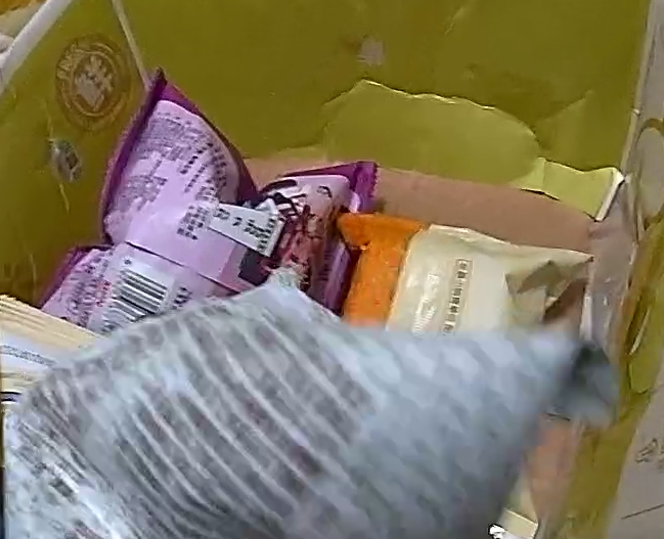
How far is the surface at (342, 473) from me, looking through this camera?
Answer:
About 2.4 in
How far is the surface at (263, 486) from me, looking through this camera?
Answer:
About 2.5 in
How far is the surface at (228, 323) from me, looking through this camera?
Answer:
About 2.8 in
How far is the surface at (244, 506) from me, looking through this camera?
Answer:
About 2.5 in
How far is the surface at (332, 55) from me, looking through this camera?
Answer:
About 10.8 in
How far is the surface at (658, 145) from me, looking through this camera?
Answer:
About 7.6 in
